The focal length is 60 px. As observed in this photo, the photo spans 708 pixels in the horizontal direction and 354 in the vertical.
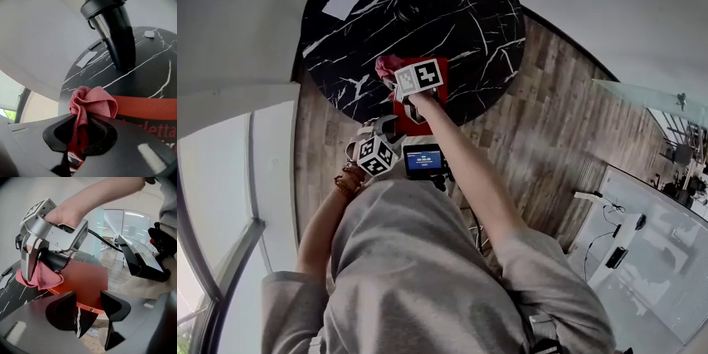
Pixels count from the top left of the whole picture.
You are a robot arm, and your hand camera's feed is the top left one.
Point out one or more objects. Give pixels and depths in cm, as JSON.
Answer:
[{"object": "cloth", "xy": [92, 102], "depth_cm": 10.7}, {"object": "white card", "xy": [87, 58], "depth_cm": 31.9}, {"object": "black post", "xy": [116, 38], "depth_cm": 8.7}]

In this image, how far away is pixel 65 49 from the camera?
48.8cm

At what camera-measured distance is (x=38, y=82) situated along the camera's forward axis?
411 mm

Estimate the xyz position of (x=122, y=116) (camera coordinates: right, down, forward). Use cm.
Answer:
(6.1, 4.9, 8.8)

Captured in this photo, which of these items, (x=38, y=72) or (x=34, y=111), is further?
(x=34, y=111)

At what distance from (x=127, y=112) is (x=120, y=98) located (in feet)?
0.095

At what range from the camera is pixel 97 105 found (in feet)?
0.349

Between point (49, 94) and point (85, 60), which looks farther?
point (49, 94)

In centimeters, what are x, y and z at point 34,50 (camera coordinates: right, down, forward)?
(-45.4, -32.1, 29.9)

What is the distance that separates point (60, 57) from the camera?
1.572 feet

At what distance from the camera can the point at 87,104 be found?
0.353 ft

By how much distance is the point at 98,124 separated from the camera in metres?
0.075

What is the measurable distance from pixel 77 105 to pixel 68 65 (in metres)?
0.578

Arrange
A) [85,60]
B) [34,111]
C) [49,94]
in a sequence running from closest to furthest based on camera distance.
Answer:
[85,60], [49,94], [34,111]

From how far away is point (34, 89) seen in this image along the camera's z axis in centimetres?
39.4

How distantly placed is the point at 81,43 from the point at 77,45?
0.063 m

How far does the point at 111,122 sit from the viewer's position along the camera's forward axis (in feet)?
0.231

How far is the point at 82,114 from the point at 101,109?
3.7 centimetres
